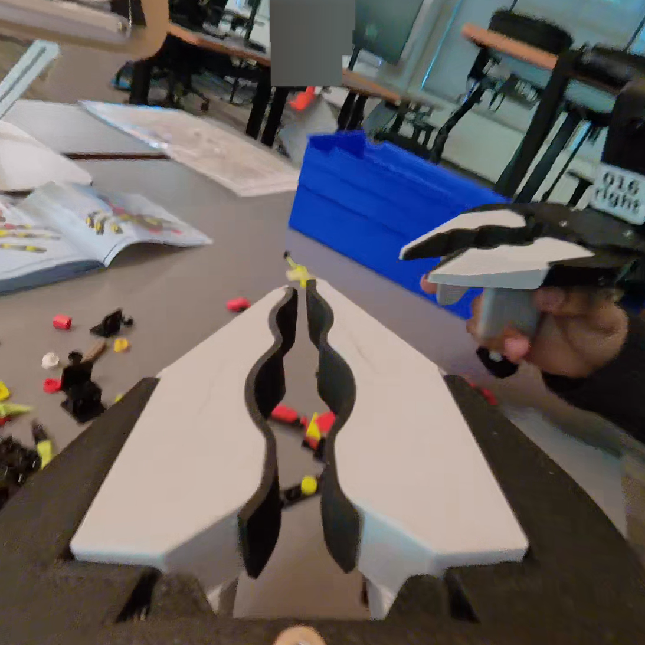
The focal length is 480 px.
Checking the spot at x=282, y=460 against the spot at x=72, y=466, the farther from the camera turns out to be the spot at x=282, y=460.
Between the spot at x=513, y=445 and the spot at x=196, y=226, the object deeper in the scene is the spot at x=196, y=226.
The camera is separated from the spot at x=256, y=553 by 0.075m.
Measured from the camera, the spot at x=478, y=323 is 0.288m away.
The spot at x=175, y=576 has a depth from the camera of 0.061m.
